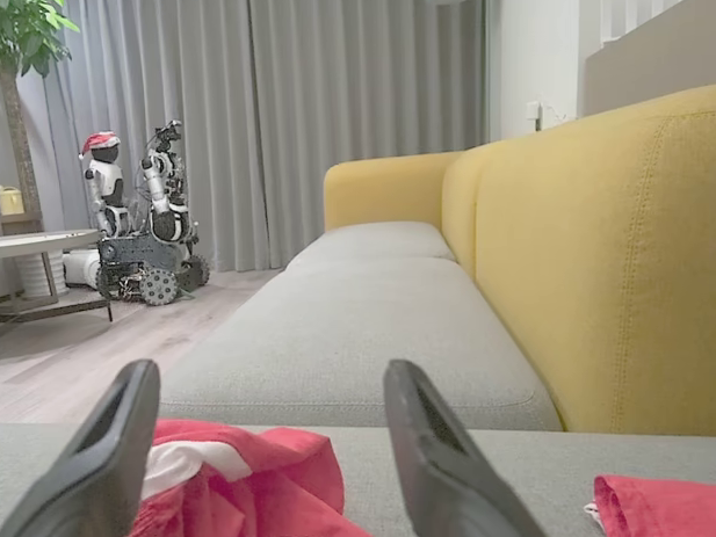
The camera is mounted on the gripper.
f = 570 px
Query: How far is the spot at (72, 404) from me, looking through this camera?
Options: 0.78m | 1.62m
Result: 1.62m
Query: Quick one: depth of the spot at (451, 442)?
Options: 0.09m | 0.05m | 0.07m
Result: 0.09m
Query: distance from camera to the spot at (248, 381)?
Options: 1.56m | 0.38m | 0.77m | 0.19m
Result: 0.77m
Query: Between the spot at (619, 85) and the spot at (331, 66), which is nearer the lens?
Options: the spot at (331, 66) | the spot at (619, 85)
Result: the spot at (619, 85)
